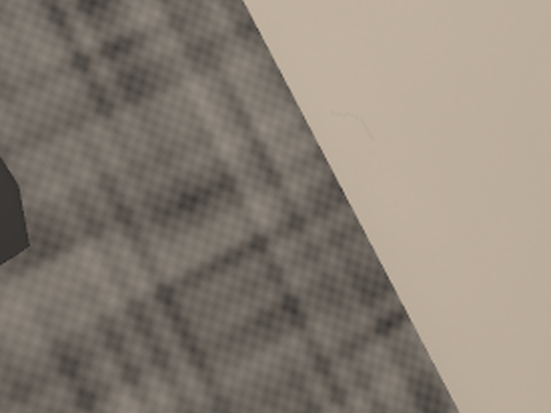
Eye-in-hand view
Q: Is the spot at (x=495, y=269) or is the spot at (x=71, y=271) the farther one from the camera?
A: The spot at (x=495, y=269).
Q: What distance separates the spot at (x=493, y=345) from the camera?
A: 134 millimeters.
Q: How far away from the viewer does the spot at (x=313, y=127) sit?
A: 128 millimeters.
